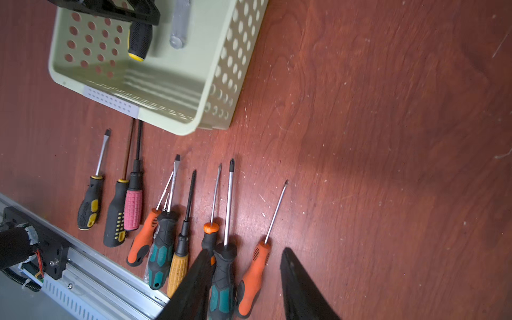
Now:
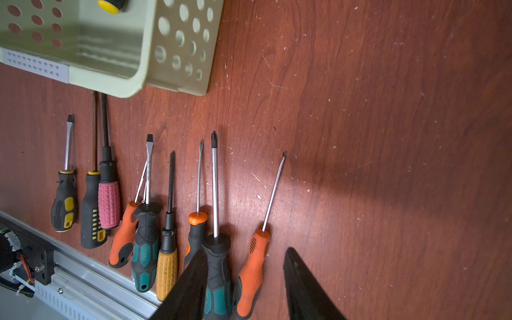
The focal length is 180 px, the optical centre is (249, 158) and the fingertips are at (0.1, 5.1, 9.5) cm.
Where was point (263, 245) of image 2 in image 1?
[265, 254]
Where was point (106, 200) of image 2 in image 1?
[132, 206]
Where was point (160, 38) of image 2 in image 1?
[210, 97]
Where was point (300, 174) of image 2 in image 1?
[298, 199]
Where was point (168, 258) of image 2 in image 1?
[181, 260]
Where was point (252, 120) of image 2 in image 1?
[263, 152]
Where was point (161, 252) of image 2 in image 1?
[175, 255]
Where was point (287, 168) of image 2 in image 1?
[288, 193]
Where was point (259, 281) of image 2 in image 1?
[259, 285]
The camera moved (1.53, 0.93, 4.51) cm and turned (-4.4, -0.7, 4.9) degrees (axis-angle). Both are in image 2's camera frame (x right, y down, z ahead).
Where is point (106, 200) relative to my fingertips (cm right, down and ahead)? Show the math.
Same point in image 1: (132, 206)
Lens distortion: small
Corrected for the turn = (132, 206) rotated by (4.4, 0.7, -4.9) degrees = (141, 201)
Parallax in x = 141 - 106 = 35 px
Pixels from centre = 141 - 249 = -108 px
Depth = (focal length * move right - pixels from centre * move ahead) / parallax = (180 * 1.53 - (-108) * 4.51) / 35 = (275.4 - (-487.08)) / 35 = 762.48 / 35 = 21.8 cm
Right of the camera: about -17.3 cm
Down from the camera: about 4.9 cm
Offset = (right, down, depth) - fingertips = (-17.3, 4.9, 21.8) - (0.1, 5.1, 9.5) = (-17.4, -0.2, 12.3) cm
Between the fingers? no
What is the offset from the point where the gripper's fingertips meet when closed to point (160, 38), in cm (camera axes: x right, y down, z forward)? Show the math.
Same point in image 1: (210, 97)
Lens distortion: small
Corrected for the turn = (210, 97) rotated by (4.4, 0.7, -4.9) degrees = (205, 85)
Parallax in y = 85 - 38 = 47 px
Pixels from centre = 85 - 158 = -73 px
Depth = (focal length * move down - pixels from centre * move ahead) / parallax = (180 * 0.93 - (-73) * 4.51) / 47 = (167.4 - (-329.23)) / 47 = 496.63 / 47 = 10.6 cm
Right of the camera: about -5.2 cm
Down from the camera: about -6.6 cm
Offset = (right, down, depth) - fingertips = (-5.2, -6.6, 10.6) - (0.1, 5.1, 9.5) = (-5.3, -11.7, 1.1) cm
Between the fingers? no
